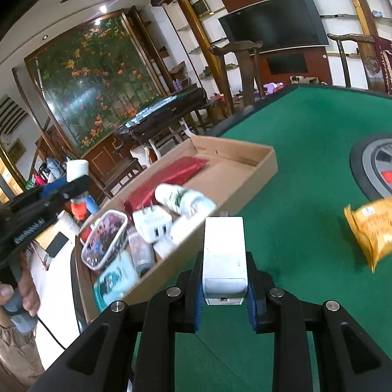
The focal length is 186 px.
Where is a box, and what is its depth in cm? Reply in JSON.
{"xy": [255, 175], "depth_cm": 20.7}
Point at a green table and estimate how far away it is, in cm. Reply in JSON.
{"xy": [300, 157], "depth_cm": 25.3}
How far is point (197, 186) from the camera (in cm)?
28.4
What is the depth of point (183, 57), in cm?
238.1
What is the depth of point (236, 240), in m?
0.105
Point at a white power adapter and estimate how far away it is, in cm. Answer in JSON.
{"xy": [224, 259], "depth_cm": 9.6}
